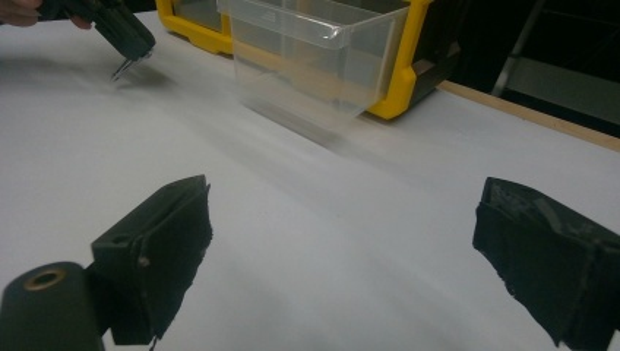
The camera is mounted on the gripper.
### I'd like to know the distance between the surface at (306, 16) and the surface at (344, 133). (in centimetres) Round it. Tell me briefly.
I get 11 cm.

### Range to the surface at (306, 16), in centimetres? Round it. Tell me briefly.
Approximately 21 cm.

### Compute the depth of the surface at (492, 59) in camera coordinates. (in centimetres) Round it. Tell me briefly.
Approximately 142 cm.

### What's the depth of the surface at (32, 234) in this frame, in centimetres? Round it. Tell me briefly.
Looks like 18 cm.

